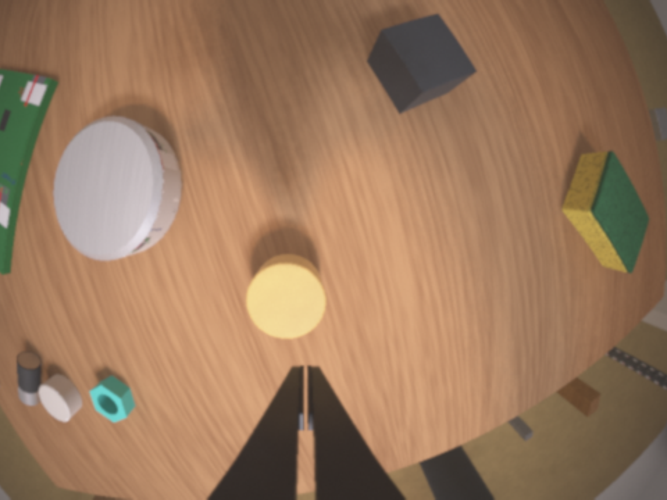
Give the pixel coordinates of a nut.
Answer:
[117, 393]

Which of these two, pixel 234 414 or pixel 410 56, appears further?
pixel 234 414

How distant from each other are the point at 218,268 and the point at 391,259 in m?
0.11

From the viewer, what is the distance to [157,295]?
0.18 m

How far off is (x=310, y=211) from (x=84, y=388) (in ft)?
0.80

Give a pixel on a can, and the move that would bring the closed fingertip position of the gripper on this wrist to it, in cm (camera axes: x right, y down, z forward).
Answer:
[117,189], offset (-10.6, -7.6, 3.2)

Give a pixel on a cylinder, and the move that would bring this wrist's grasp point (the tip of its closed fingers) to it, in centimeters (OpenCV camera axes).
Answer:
(286,296), offset (-1.5, -1.9, 5.4)

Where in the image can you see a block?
(418, 61)

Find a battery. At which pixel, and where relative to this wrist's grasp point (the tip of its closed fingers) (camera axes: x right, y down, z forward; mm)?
(29, 377), offset (-251, 70, 50)

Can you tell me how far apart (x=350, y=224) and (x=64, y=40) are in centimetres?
28.5

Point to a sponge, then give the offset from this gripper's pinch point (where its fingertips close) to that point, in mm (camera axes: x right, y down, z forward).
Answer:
(607,210), offset (218, -72, 63)

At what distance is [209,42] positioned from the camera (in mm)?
156

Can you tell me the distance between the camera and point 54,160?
0.15 meters

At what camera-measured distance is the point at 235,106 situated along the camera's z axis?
16.5 centimetres

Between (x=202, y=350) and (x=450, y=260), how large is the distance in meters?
0.18

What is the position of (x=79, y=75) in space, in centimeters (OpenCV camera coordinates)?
(-18.9, -13.5, 14.5)

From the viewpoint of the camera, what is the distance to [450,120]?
0.18 m

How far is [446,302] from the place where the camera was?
7.74 inches

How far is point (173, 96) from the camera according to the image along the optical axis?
15.9 cm

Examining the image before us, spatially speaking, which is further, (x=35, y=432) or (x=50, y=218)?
(x=35, y=432)

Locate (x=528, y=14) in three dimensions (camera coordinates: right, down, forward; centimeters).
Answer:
(18.1, -20.7, 17.4)

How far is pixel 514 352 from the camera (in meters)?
0.21
